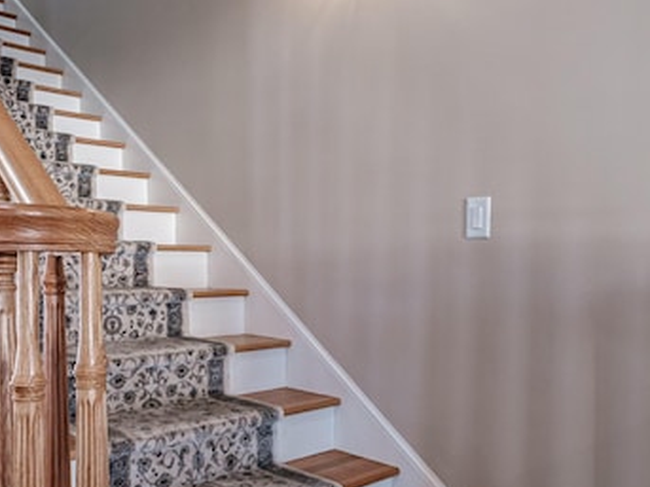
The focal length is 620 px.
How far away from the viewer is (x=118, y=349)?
2005 millimetres

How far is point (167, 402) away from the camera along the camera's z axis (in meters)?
1.98

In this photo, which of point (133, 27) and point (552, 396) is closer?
point (552, 396)

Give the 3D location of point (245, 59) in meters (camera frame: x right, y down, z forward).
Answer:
(-0.33, -0.75, 2.59)

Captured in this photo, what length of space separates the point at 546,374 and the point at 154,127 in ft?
7.12

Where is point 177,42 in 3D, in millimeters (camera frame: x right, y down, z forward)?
(-702, -941, 2934)

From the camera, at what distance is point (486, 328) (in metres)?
1.80

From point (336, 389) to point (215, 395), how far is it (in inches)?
16.8

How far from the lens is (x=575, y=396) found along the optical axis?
162cm

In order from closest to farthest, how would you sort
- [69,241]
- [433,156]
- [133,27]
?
[69,241], [433,156], [133,27]

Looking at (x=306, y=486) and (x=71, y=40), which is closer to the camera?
(x=306, y=486)

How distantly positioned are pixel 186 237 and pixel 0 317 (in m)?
2.06

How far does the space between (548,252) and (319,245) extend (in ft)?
2.73

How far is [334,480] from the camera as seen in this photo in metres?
1.82

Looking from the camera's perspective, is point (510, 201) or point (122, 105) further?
point (122, 105)

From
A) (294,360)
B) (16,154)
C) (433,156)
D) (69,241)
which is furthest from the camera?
(294,360)

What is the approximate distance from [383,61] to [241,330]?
1.15 metres

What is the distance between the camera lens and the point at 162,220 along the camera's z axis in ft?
9.25

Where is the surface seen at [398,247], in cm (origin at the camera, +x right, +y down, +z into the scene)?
(23, 2, 202)

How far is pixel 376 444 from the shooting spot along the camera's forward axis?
6.69ft

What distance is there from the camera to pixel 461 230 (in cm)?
187

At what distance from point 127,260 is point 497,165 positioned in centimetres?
145

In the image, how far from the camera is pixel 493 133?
1.81m
